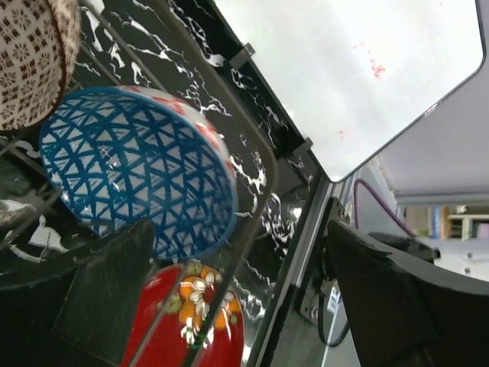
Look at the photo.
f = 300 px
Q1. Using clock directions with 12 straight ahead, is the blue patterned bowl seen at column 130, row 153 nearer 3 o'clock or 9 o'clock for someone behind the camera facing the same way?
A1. 9 o'clock

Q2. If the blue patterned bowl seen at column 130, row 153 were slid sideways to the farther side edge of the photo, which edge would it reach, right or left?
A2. right

